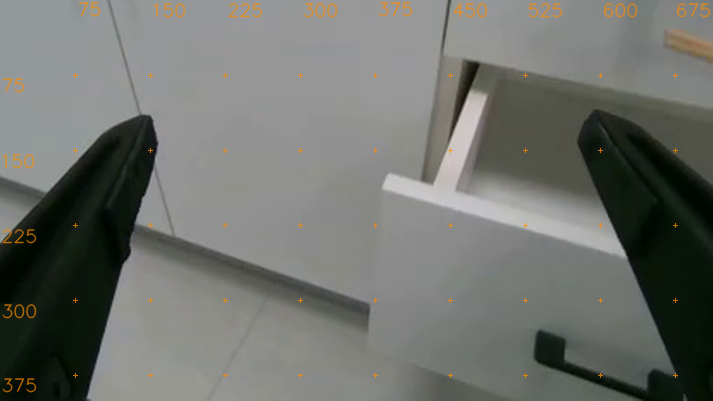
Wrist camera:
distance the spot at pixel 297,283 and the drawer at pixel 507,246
They're about 580 millimetres apart.

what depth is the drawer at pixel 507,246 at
388 millimetres or so.

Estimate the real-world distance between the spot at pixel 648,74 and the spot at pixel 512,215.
Straight line: 202 millimetres.

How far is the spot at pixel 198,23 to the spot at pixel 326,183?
I'd say 235 millimetres.

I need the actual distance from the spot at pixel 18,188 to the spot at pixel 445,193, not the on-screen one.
approx 967 millimetres

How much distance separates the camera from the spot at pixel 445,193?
Approximately 394 millimetres.

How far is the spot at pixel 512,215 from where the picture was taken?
Its depth is about 381 millimetres.

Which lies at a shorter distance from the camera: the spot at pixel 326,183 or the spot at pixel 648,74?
Should be the spot at pixel 648,74.

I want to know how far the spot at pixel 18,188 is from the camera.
1046 millimetres from the camera.

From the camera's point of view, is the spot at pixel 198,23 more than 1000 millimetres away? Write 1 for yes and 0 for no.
0

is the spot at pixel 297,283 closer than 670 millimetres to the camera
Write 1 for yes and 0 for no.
0

